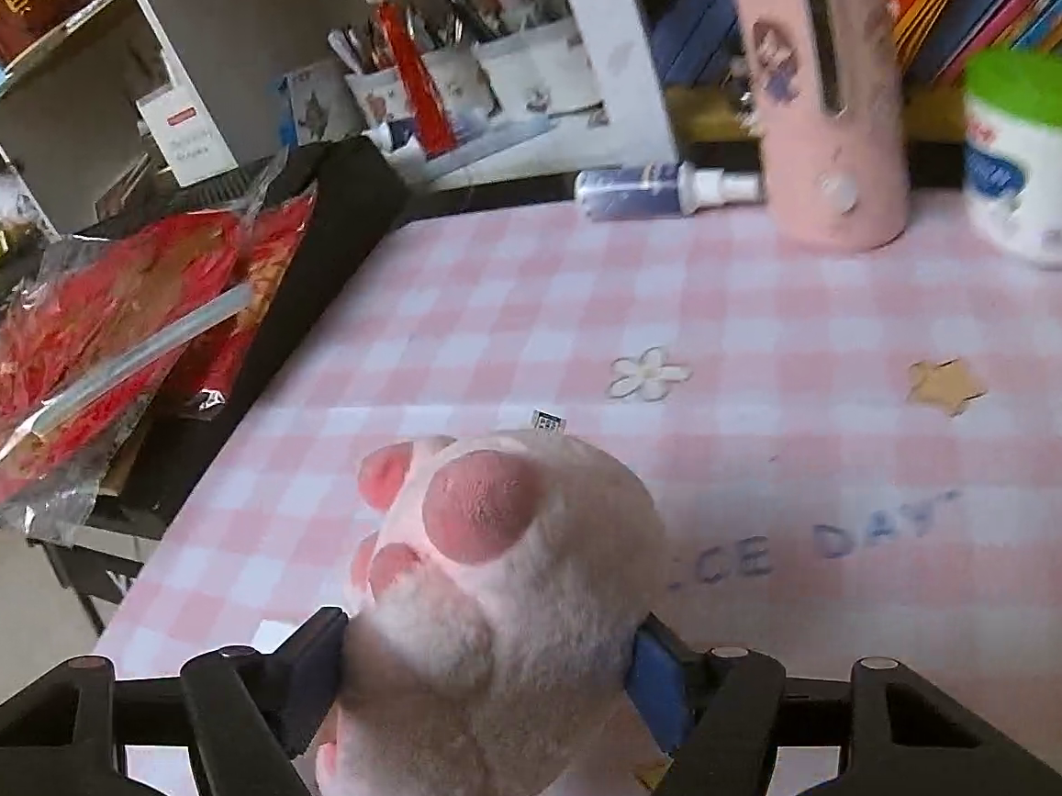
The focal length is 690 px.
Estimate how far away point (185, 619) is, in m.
0.315
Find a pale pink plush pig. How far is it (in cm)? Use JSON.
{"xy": [511, 570], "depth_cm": 11.3}
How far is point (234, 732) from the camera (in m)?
0.073
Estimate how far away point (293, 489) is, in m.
0.354
